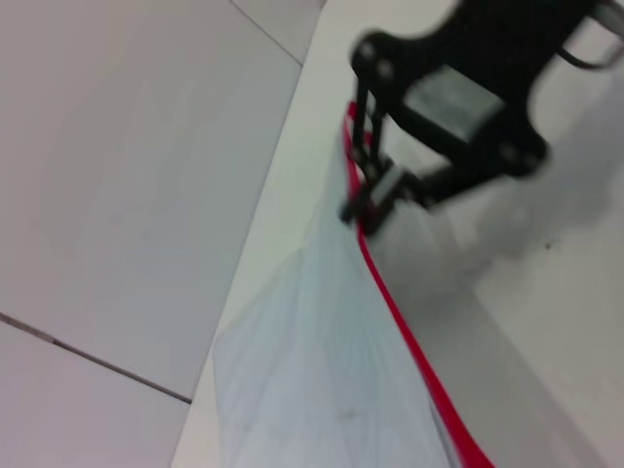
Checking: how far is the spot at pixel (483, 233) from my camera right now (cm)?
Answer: around 28 cm
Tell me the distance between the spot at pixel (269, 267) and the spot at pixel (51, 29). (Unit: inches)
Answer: around 8 in
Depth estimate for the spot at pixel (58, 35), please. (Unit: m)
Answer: around 0.37 m
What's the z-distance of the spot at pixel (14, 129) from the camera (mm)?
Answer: around 341 mm
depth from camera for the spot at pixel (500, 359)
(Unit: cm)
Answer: around 24 cm
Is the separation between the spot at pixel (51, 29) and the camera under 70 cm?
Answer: yes
